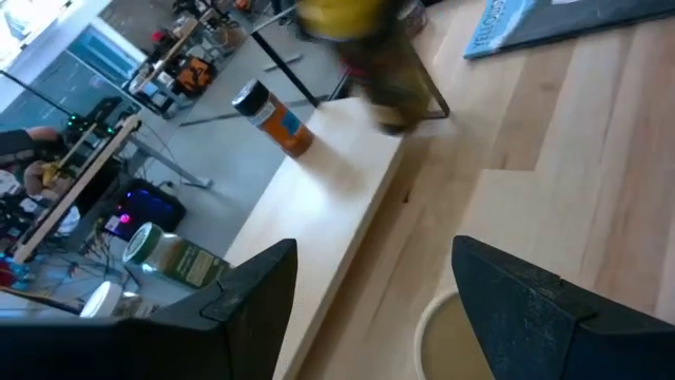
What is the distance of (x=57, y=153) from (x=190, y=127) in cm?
231.9

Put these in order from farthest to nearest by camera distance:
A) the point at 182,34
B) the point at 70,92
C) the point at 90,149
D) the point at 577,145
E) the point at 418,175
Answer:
the point at 182,34
the point at 70,92
the point at 90,149
the point at 418,175
the point at 577,145

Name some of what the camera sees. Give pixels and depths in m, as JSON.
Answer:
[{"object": "pale round lid", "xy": [438, 333], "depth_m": 0.154}]

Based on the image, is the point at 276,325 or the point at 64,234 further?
the point at 64,234

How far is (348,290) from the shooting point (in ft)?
1.121

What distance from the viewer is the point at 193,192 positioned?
3505 mm

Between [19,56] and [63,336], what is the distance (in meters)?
5.709

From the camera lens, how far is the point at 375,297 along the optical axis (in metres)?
0.319

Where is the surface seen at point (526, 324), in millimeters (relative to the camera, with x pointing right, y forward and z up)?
(38, 69, -27)

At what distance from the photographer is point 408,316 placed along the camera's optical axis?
28.8cm

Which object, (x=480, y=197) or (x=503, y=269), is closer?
(x=503, y=269)

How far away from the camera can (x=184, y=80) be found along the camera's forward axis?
5.546m

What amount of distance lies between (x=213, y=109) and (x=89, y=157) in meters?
2.185

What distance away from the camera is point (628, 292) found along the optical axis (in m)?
0.207

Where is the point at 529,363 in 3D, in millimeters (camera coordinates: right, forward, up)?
(39, 69, -35)

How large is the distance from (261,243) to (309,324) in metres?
0.140

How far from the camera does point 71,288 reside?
10.085ft

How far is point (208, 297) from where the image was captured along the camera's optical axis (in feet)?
0.222
